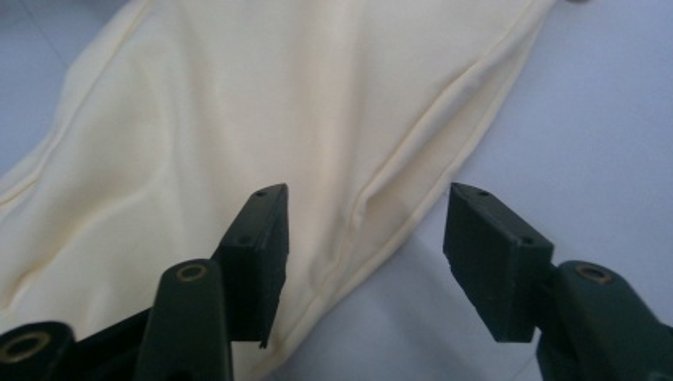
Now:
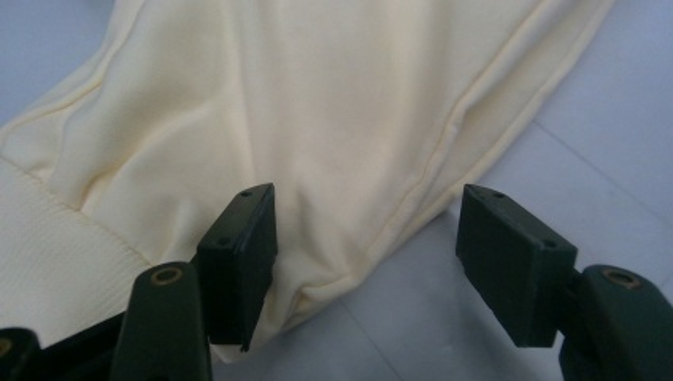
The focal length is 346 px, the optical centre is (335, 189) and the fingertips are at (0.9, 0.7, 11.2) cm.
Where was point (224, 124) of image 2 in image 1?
[157, 207]
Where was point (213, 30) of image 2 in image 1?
[149, 118]
